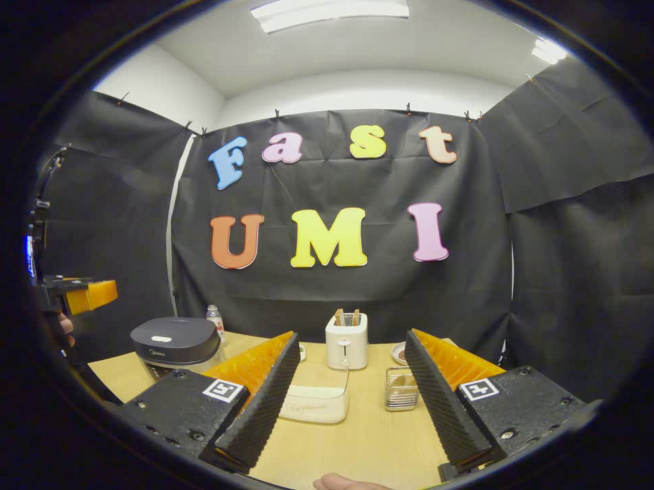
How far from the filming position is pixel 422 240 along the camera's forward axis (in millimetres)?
893

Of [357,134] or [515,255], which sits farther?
[357,134]

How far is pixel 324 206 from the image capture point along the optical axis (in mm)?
1024

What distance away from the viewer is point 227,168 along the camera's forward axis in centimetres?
109.4

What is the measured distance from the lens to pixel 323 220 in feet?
3.337

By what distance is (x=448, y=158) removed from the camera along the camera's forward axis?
0.920 meters

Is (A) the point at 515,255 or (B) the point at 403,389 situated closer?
(B) the point at 403,389

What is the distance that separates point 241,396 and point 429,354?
0.102 metres

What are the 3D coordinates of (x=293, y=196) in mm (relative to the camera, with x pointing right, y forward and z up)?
(-164, 1045, 271)

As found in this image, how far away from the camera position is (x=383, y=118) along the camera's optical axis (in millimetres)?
1016

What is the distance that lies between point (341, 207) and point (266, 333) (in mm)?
775

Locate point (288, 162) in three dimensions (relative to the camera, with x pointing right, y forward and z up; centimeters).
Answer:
(-20.6, 105.9, 48.3)

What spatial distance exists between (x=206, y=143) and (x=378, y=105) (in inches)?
44.84

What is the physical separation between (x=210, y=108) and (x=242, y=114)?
0.482 metres

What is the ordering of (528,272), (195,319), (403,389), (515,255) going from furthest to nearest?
1. (515,255)
2. (528,272)
3. (195,319)
4. (403,389)

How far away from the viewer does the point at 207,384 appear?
64 mm

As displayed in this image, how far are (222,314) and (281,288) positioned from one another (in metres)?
0.369

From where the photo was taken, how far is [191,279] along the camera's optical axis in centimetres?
101.1

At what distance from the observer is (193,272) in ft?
3.310

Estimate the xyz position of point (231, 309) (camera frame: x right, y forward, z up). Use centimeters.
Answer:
(-48.7, 98.5, -36.5)

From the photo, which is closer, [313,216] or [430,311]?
[430,311]

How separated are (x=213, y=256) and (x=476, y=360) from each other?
3.799 ft

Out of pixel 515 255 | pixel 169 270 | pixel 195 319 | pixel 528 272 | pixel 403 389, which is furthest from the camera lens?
pixel 169 270
